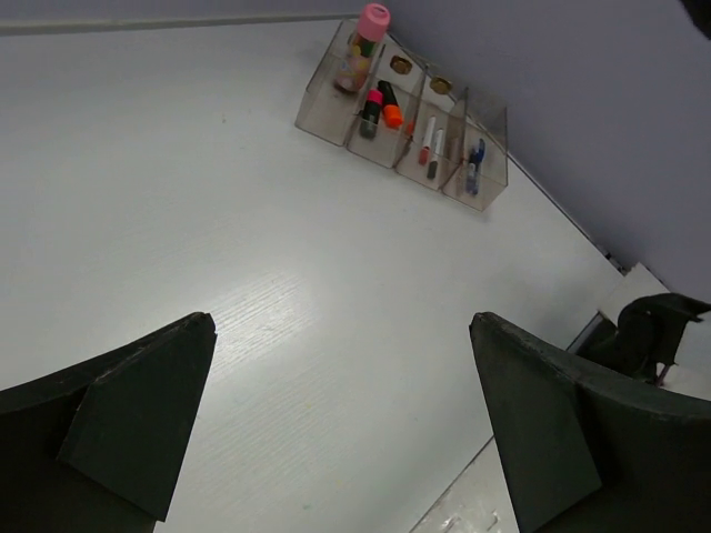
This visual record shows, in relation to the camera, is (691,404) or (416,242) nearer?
(691,404)

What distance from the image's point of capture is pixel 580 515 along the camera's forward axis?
8.1cm

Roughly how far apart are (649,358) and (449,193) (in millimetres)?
330

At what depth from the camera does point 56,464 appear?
0.074 m

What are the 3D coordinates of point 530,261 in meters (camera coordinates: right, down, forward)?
(0.258, -0.017, 0.652)

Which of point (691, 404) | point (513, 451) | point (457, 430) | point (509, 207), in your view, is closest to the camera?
point (691, 404)

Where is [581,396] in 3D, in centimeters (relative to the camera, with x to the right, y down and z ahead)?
(4.1, 2.3, 7.9)

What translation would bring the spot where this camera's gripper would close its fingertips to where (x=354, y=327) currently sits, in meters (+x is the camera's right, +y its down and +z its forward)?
(0.002, 0.043, 0.324)

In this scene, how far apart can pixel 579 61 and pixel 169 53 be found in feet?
2.059

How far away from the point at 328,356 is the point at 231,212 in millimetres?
196

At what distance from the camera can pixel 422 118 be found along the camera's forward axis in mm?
737

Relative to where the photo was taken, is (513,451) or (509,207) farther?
(509,207)

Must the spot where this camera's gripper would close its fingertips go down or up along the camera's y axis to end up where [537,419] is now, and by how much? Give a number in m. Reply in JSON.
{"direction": "down", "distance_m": 0.017}

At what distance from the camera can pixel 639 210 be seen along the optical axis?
0.720 metres

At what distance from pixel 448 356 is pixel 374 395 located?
109mm

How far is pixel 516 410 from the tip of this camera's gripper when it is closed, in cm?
6.3

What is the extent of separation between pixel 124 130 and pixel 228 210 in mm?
153

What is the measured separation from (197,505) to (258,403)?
92 mm

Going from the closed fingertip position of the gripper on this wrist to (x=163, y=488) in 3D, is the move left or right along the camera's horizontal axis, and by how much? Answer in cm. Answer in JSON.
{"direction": "left", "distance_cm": 4.5}

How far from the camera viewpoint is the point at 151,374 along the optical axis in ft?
0.349

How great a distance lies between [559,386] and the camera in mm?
87

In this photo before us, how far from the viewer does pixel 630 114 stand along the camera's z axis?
67.6 centimetres

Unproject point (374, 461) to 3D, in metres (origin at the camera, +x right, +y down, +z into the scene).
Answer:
(0.015, 0.176, 0.405)

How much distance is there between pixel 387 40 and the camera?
0.840 metres

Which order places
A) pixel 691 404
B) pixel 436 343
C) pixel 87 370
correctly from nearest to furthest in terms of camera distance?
1. pixel 691 404
2. pixel 87 370
3. pixel 436 343

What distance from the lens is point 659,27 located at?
0.611m

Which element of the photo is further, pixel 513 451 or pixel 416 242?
pixel 416 242
